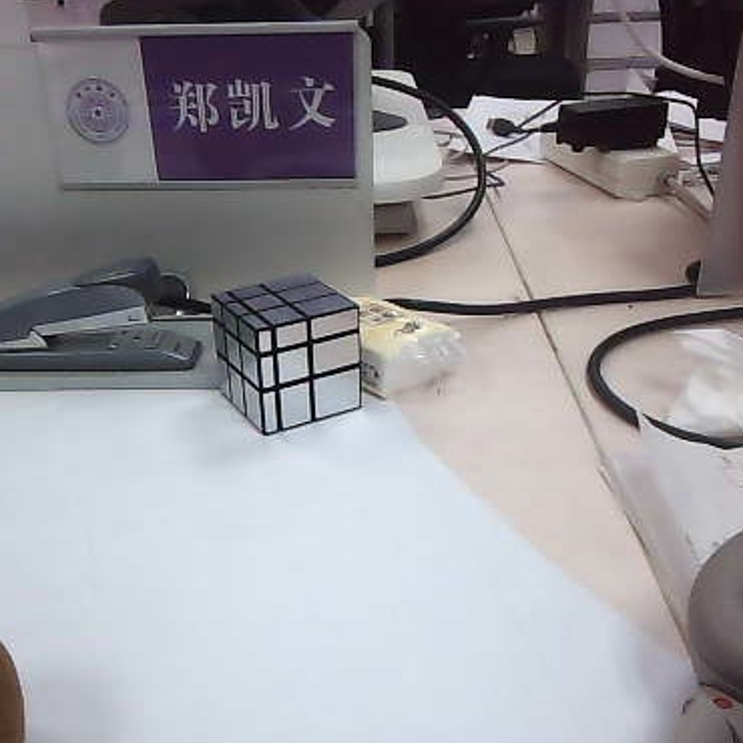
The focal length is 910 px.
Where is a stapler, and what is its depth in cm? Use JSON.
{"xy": [85, 320], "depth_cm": 51.8}
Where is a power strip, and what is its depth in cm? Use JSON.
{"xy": [633, 173], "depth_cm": 77.2}
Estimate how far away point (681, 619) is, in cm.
33.1
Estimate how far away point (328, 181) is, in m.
0.552
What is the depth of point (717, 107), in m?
0.719
